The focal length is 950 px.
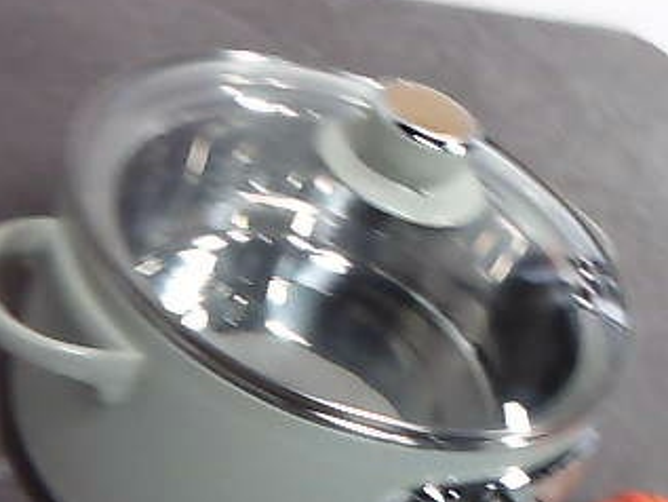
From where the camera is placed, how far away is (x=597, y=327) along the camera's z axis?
419 millimetres

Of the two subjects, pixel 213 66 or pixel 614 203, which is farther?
pixel 614 203

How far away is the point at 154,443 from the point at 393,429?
8.5 cm

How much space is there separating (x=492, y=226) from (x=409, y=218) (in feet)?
0.42

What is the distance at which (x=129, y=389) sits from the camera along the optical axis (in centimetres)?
34.0

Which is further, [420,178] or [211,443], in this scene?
[420,178]

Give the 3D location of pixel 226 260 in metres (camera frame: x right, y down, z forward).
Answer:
(-0.052, 0.005, 0.488)

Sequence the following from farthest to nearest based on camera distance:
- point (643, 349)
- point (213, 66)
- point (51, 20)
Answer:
point (51, 20) > point (643, 349) > point (213, 66)

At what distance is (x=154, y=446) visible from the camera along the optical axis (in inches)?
13.48

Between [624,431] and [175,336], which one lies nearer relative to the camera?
[175,336]

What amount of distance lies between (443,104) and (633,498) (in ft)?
0.74

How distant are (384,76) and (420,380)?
417 millimetres

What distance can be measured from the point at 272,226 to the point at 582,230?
0.15m

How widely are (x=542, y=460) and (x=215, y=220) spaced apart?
8.07 inches

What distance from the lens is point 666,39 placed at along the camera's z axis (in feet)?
4.27

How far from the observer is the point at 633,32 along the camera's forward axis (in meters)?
1.26

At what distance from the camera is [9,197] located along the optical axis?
22.43 inches

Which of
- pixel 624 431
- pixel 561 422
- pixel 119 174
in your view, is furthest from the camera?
pixel 624 431

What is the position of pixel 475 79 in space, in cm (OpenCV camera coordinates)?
(13.6, -16.5, 92.6)

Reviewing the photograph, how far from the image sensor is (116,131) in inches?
16.15

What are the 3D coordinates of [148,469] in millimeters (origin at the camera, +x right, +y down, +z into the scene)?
(-65, 78, 348)

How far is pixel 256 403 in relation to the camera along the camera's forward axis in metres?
0.31

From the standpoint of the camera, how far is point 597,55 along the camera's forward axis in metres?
1.11
